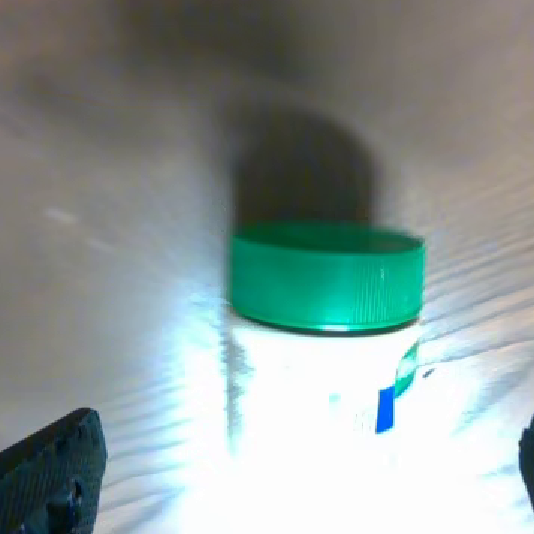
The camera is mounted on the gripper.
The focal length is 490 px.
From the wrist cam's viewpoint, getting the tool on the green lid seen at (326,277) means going up.
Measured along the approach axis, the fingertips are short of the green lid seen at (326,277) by 4.8 cm.
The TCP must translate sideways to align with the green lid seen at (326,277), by 0.6 cm to the right.
